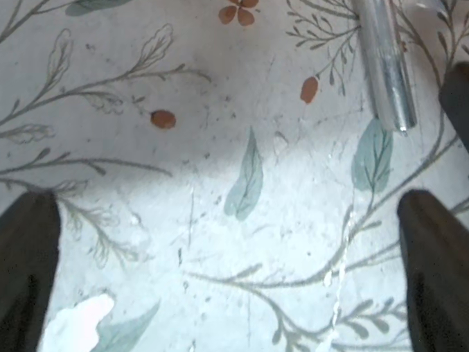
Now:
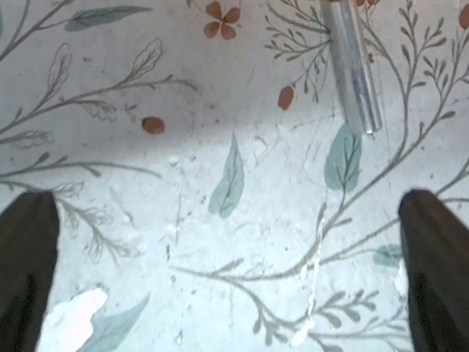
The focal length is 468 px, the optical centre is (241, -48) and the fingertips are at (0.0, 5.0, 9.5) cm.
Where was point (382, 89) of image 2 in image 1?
[416, 81]
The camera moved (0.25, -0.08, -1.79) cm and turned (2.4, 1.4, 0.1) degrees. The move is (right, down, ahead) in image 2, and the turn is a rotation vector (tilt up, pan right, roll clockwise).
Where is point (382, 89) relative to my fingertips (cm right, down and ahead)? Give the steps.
Match in image 1: (416, 81)
Lens distortion: small
Corrected for the turn = (416, 81) rotated by (-2.4, -1.4, -0.1) degrees = (405, 101)
Disparity in x = 405 - 382 = 23 px
Pixels from centre = 405 - 241 = 164 px
Depth = (focal length · move right - pixels from centre · move ahead) / disparity = (468 · 0.25 - 164 · (-1.79)) / 23 = (117 - (-293.56)) / 23 = 410.56 / 23 = 17.9 cm
Right of the camera ≈ 5.4 cm
Down from the camera ≈ 5.0 cm
Offset = (right, down, depth) - fingertips = (5.4, 5.0, 17.9) - (0.0, 5.0, 9.5) = (5.4, 0.0, 8.4) cm
Between the fingers? no
